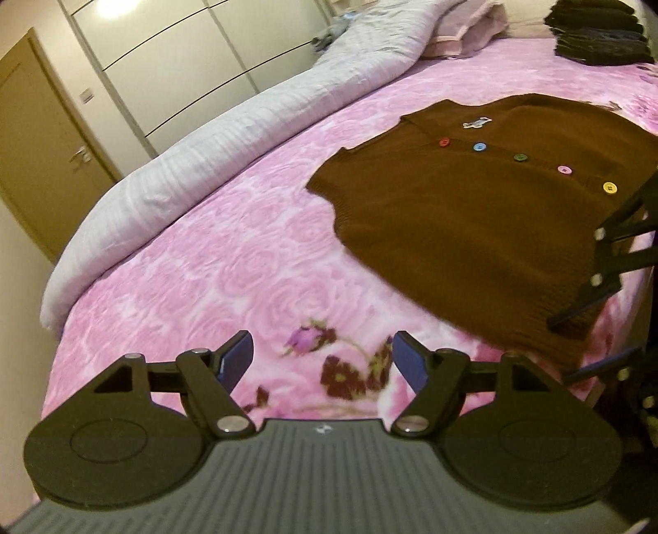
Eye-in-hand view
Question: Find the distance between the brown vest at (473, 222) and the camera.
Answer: 27.1 centimetres

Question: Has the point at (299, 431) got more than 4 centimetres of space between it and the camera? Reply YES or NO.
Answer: YES

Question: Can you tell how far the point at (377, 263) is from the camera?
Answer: 30.1 centimetres

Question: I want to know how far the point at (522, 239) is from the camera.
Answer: 23.1 centimetres

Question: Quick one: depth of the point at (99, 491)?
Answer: 3.9 centimetres

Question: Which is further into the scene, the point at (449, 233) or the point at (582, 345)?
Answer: The point at (449, 233)

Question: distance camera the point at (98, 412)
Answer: 6.0 centimetres

